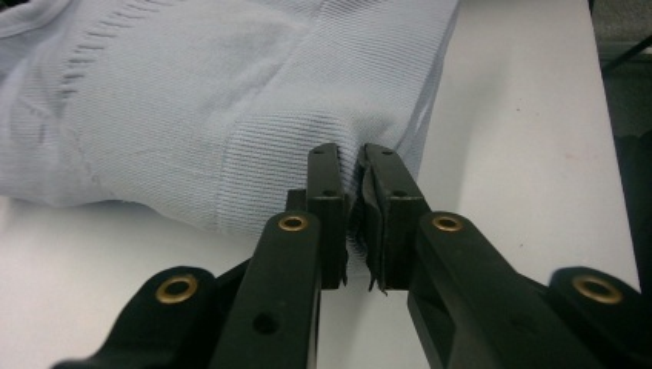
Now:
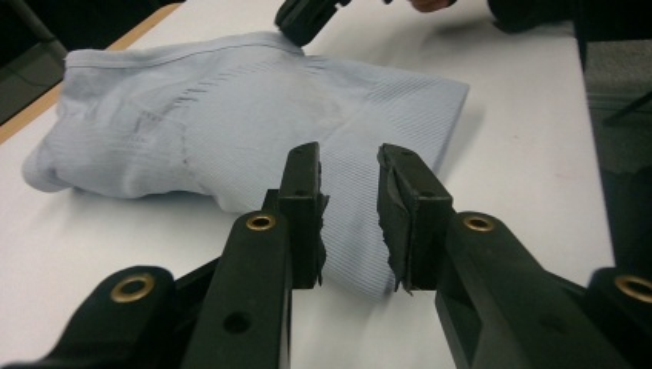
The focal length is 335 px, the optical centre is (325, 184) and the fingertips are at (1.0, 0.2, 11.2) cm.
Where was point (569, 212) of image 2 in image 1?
[581, 202]
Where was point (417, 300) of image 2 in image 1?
[391, 300]
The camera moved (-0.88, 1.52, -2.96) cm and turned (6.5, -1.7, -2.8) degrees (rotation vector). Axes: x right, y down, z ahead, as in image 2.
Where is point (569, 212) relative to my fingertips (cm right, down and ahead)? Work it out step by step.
Same point in image 1: (581, 202)
Lens distortion: small
Without the rotation = (581, 202) rotated by (-6.5, 1.7, 2.8) degrees = (599, 255)
Shift in y = 255 - 212 = 43 px
Pixels from centre = 255 - 184 = 71 px
Depth = (focal length * move down - pixels from centre * move ahead) / shift = (335 * 1.52 - 71 * (-2.96)) / 43 = (509.2 - (-210.16)) / 43 = 719.36 / 43 = 16.7 cm
Right of the camera = (x - centre x) * depth / focal length = (569 - 325) * 16.7 / 335 = 12.2 cm
Down from the camera = (y - centre y) * depth / focal length = (212 - 184) * 16.7 / 335 = 1.4 cm
Offset = (right, down, depth) - fingertips = (12.2, 1.4, 16.7) - (1.0, 0.2, 11.2) = (11.2, 1.2, 5.5) cm
Between the fingers? no
